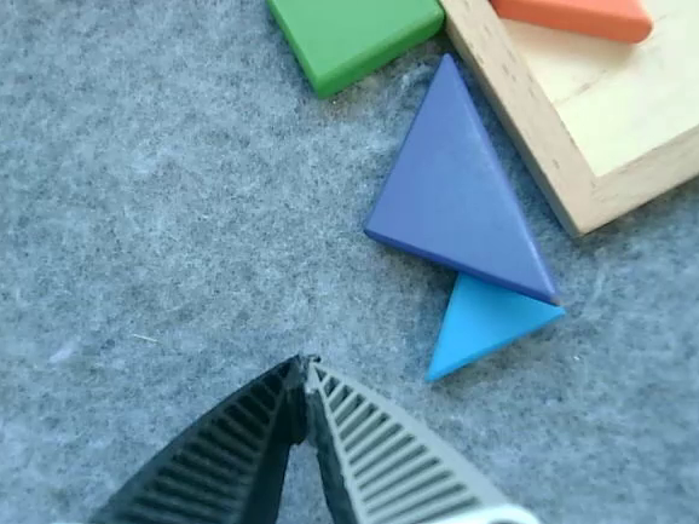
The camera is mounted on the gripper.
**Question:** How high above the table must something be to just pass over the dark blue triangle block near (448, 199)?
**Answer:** 0.8 inches

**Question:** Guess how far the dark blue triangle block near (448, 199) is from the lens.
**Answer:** 4.8 inches

